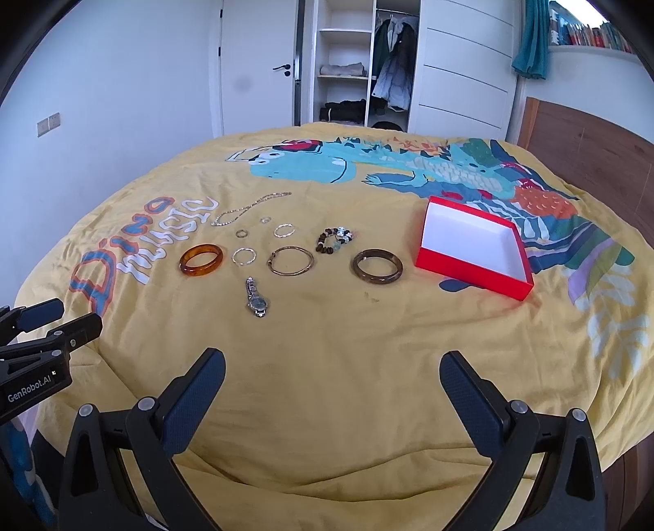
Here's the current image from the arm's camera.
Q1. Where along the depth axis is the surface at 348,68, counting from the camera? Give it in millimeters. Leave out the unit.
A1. 1336

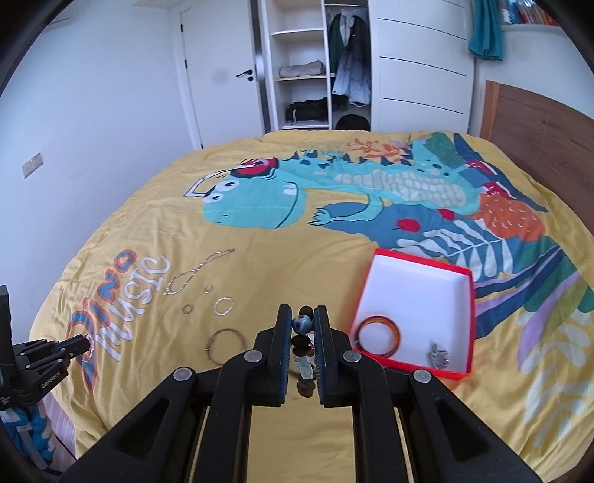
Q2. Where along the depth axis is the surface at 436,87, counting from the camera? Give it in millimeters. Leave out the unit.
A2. 1022

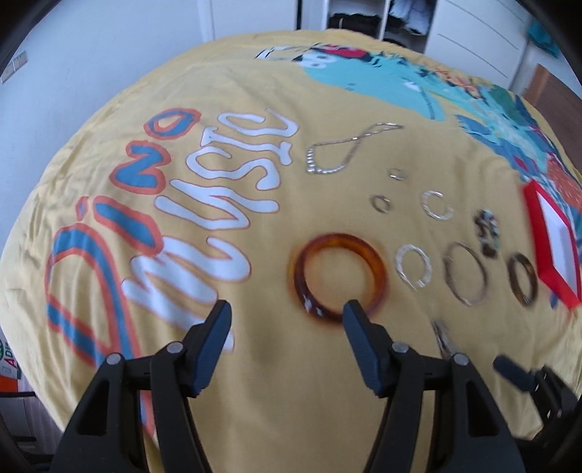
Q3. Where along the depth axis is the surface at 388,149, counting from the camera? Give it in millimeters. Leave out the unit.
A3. 251

